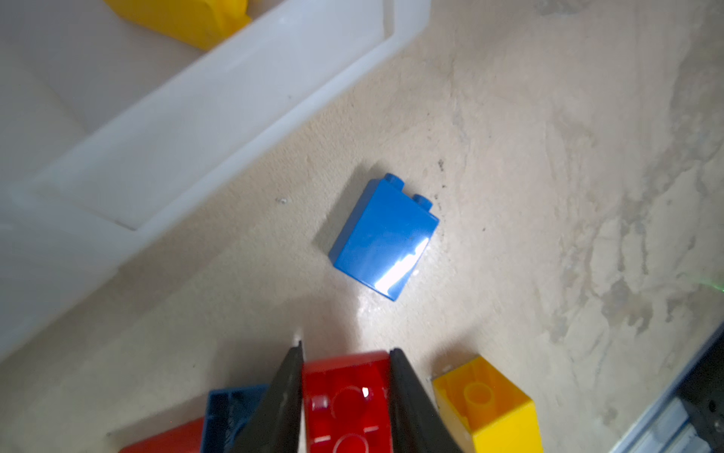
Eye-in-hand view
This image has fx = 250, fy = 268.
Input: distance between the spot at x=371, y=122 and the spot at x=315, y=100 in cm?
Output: The distance of the spot at x=371, y=122 from the spot at x=315, y=100 is about 4.4 centimeters.
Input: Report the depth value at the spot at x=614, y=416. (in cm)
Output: The depth of the spot at x=614, y=416 is 17.0 centimeters.
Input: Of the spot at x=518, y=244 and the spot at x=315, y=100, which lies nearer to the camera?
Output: Out of the spot at x=518, y=244 and the spot at x=315, y=100, closest to the camera is the spot at x=315, y=100.
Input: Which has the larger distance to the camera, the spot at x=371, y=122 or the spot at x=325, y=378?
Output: Given the spot at x=371, y=122 and the spot at x=325, y=378, the farther one from the lens is the spot at x=371, y=122.
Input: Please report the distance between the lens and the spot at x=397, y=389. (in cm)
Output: Measured from the camera, the spot at x=397, y=389 is 7.7 centimeters away.
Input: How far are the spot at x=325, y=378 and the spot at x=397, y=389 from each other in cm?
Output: The distance of the spot at x=325, y=378 from the spot at x=397, y=389 is about 2.9 centimeters.
